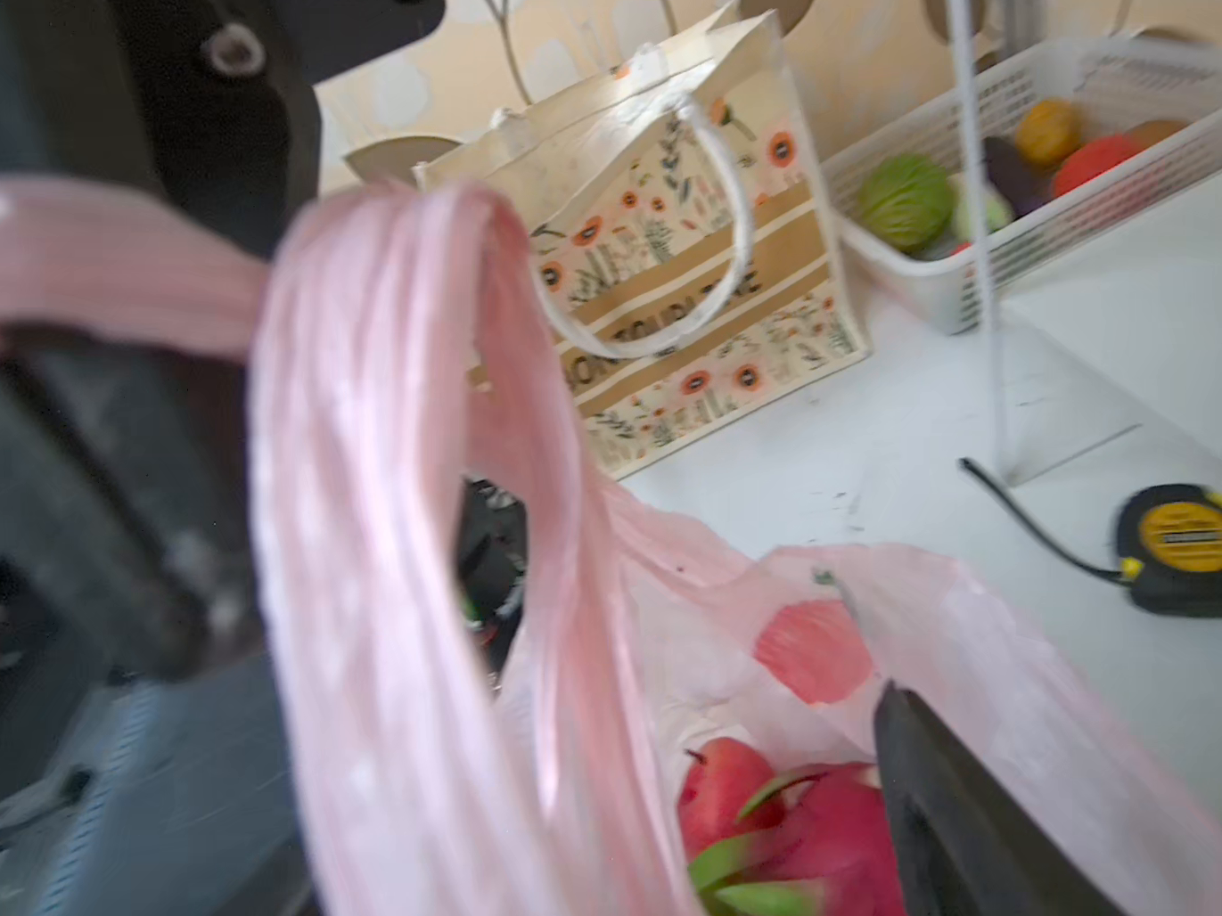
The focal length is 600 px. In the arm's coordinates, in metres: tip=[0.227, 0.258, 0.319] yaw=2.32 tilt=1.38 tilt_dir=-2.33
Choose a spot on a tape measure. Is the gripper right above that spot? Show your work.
Tape measure: at (1193, 543)
Where the gripper would land: (660, 726)
Gap right in the picture ≈ 0.221 m
Gap up in the picture ≈ 0.166 m
Picture right, in the arm's axes = (cos(yaw), sin(yaw)) = (cos(2.32), sin(2.32)) = (-0.681, 0.732)
Picture up, in the arm's axes = (-sin(yaw), cos(yaw)) = (-0.732, -0.681)
Move = gap right · picture right + gap up · picture up = 0.221 · (-0.681, 0.732) + 0.166 · (-0.732, -0.681) = (-0.272, 0.049) m
Goal = tip + move = (0.227, 0.258) + (-0.272, 0.049) = (-0.045, 0.307) m
Length of the move = √((-0.272)² + 0.049²) = 0.276 m
Lined up (within 0.02 m)? 0.276 ≥ 0.02, so no
